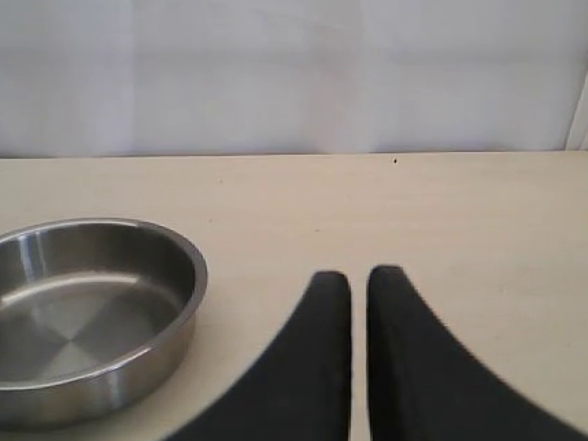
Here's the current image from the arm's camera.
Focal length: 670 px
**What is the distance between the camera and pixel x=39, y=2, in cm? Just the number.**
63.3

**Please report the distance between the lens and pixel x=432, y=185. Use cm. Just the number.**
66.6

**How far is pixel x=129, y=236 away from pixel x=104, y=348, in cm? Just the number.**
9.0

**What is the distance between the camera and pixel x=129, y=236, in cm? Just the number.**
50.7

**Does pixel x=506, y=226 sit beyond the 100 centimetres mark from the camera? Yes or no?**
no

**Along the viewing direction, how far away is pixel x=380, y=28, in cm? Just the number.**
66.1

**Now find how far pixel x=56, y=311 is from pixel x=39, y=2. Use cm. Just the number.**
31.3

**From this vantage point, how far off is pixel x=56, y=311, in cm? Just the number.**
48.5

